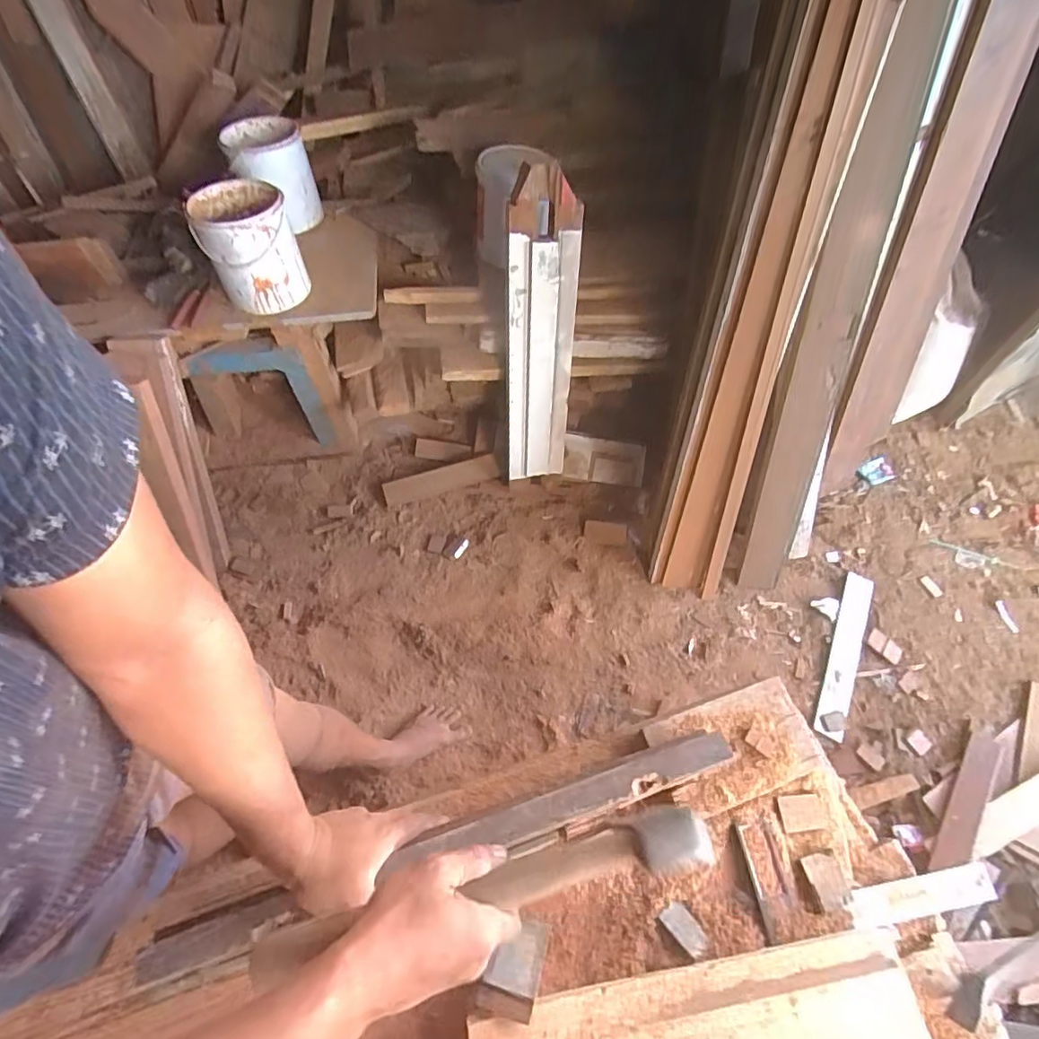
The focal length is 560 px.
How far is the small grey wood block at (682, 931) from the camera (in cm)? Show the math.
Edge pixels: (665, 907), (705, 955)
Real size ≈ 6.7 cm
Apparent size = √((705 - 665)² + (955 - 907)²) = 62 px
Distance from the camera = focal length · real size / apparent size = 560 · 6.7 / 62 = 60.5 cm
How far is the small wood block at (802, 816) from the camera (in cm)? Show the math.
Edge pixels: (778, 813), (827, 813)
Real size ≈ 5.9 cm
Apparent size = 827 - 778 = 49 px
Distance from the camera = focal length · real size / apparent size = 560 · 5.9 / 49 = 67.4 cm
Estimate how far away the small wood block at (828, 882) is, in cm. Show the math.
Edge pixels: (814, 853), (838, 910)
Real size ≈ 7.1 cm
Apparent size = √((838 - 814)² + (910 - 853)²) = 62 px
Distance from the camera = focal length · real size / apparent size = 560 · 7.1 / 62 = 64.1 cm
